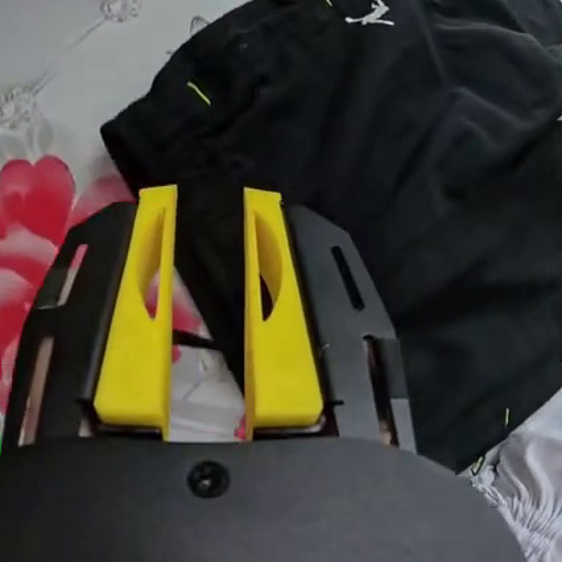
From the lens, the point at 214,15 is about 27.1 centimetres away.
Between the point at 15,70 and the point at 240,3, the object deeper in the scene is the point at 240,3.
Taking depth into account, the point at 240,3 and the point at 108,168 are 20.1 centimetres apart.
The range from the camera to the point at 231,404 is 30.9 centimetres.
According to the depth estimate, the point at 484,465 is 40.0 centimetres from the camera.
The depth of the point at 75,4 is 23.1 centimetres.
